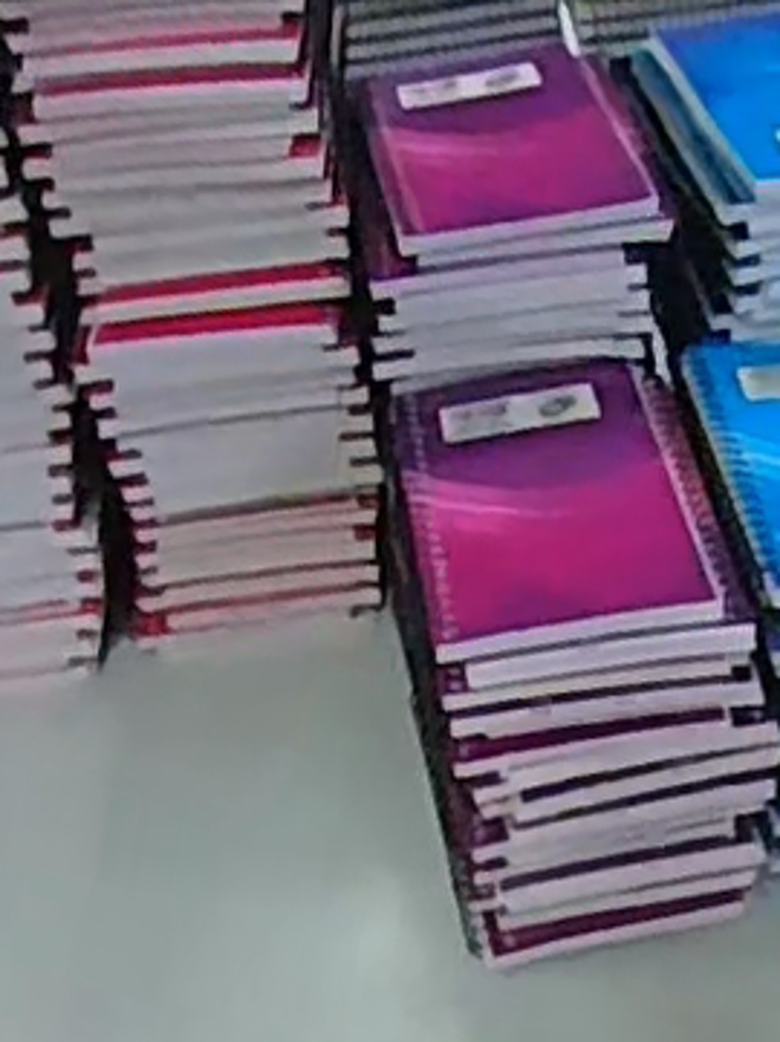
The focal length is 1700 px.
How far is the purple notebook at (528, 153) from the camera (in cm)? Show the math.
Edge pixels: (374, 178), (633, 129)
True size ≈ 8.9 cm
Size in the image = √((633 − 374)² + (178 − 129)²) = 264 px
Depth = focal length × true size / size in the image = 1700 × 8.9 / 264 = 57.3 cm
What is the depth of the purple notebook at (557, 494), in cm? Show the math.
Edge pixels: (409, 531), (697, 477)
True size ≈ 8.9 cm
Size in the image = √((697 − 409)² + (531 − 477)²) = 293 px
Depth = focal length × true size / size in the image = 1700 × 8.9 / 293 = 51.6 cm
